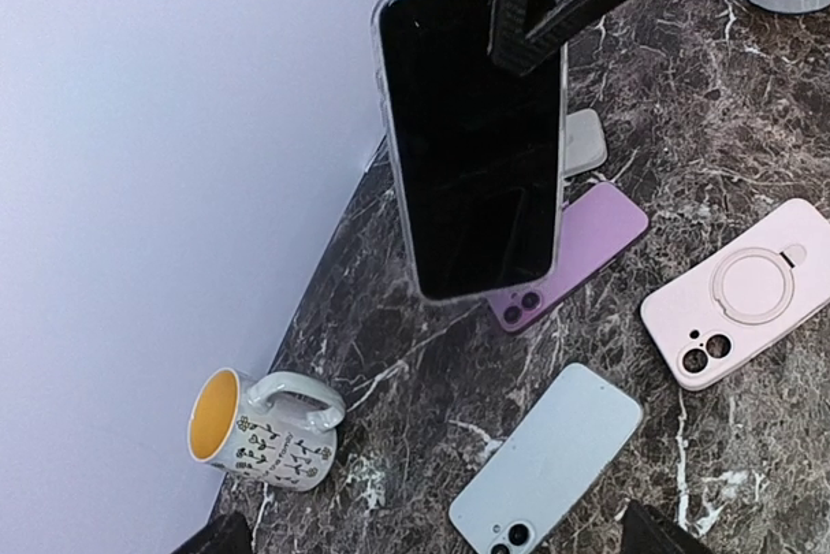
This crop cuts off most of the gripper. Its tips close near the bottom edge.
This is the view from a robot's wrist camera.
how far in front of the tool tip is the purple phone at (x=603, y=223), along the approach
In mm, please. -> 285 millimetres
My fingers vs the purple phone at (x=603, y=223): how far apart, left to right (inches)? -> Right: 5.4 inches
